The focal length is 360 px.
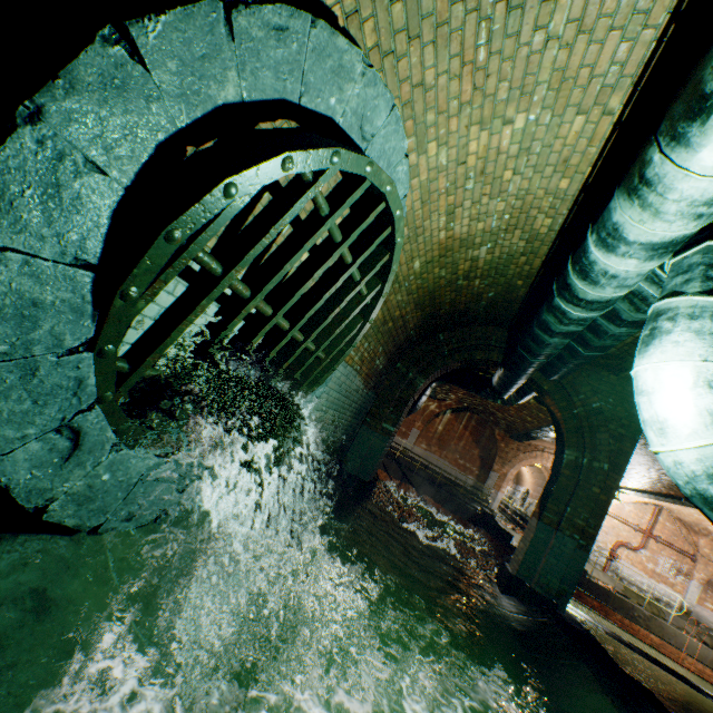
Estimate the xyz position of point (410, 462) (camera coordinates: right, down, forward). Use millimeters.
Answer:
(3237, 6374, 21359)

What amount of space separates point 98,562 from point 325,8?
10.9 feet

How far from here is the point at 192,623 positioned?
2260 mm

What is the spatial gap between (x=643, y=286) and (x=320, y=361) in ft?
10.9

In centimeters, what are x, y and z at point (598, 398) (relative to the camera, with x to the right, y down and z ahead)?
(475, 82, 698)

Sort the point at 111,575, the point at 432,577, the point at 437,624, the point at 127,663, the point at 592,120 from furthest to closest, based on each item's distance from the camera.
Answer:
the point at 432,577
the point at 437,624
the point at 592,120
the point at 111,575
the point at 127,663

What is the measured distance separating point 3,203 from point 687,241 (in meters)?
3.92

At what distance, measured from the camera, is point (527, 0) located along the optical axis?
219cm

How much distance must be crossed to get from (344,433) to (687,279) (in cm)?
567

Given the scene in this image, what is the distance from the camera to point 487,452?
2094 centimetres

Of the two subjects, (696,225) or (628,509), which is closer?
(696,225)

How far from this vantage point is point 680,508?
53.1 ft

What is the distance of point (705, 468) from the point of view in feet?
6.87

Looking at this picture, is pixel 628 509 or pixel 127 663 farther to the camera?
pixel 628 509

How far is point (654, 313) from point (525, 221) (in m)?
2.15

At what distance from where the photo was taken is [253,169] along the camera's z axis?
5.21 feet

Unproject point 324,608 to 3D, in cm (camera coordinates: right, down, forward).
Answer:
(-31, 247, 349)

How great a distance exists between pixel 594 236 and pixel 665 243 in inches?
19.7

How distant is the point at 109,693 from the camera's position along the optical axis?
5.41 ft

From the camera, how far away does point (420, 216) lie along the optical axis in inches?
154

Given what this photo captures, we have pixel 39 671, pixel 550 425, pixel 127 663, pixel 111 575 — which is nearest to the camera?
pixel 39 671

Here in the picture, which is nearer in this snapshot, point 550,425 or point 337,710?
point 337,710

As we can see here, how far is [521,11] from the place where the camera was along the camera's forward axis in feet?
7.37
